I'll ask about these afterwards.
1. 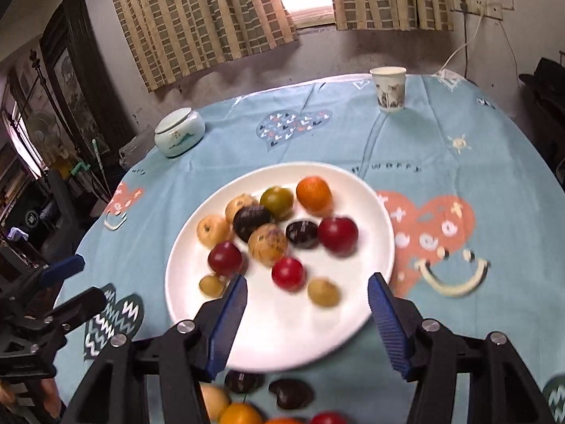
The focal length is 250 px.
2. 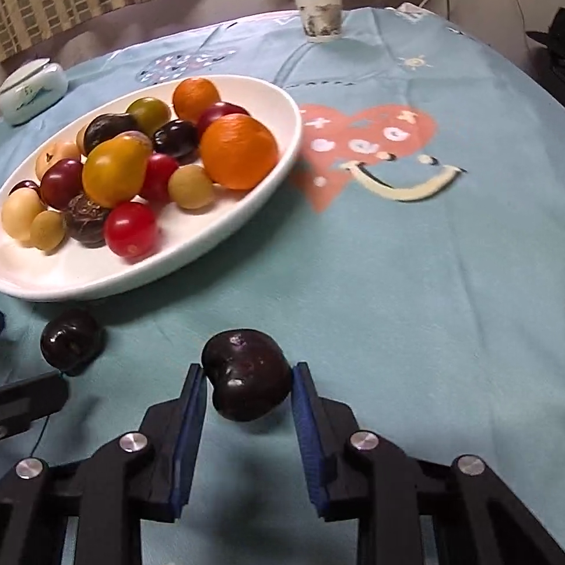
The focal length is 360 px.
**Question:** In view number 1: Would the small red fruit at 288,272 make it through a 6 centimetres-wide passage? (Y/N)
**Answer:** Y

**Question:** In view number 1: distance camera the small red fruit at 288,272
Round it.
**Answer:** The camera is 22 centimetres from the small red fruit at 288,272.

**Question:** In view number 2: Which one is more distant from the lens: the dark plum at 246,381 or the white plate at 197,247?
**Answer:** That's the white plate.

